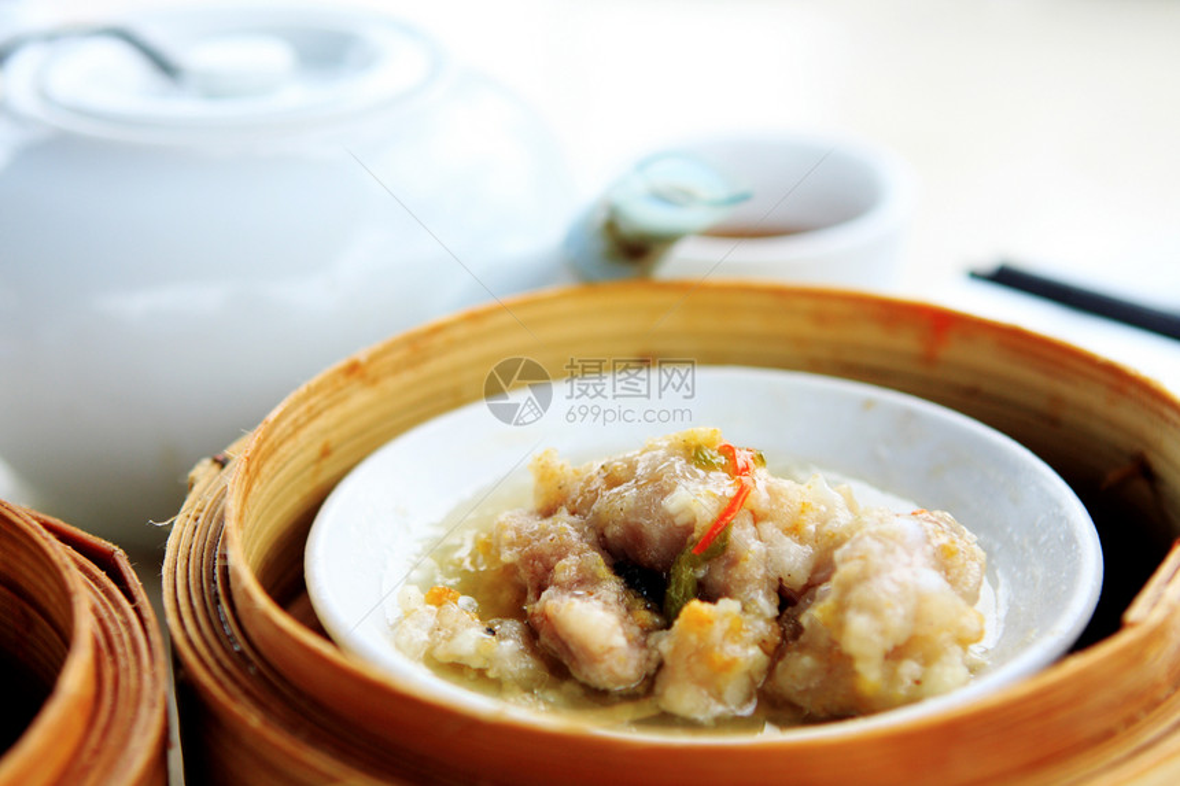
Along whichever side is longest, how long is the white ceramic bowl at <744, 412>? Use a full sentence.
The true length of the white ceramic bowl at <744, 412>, not its pixel size, is 4.9 in.
Can u tell how long the steamed pork rib is
Use a full sentence.
The true length of the steamed pork rib, not its pixel size, is 3.2 in.
How far is the white ceramic bowl at <744, 412> from where the picture was taken? Use a full sentence.
The image puts the white ceramic bowl at <744, 412> at a depth of 11.4 in.
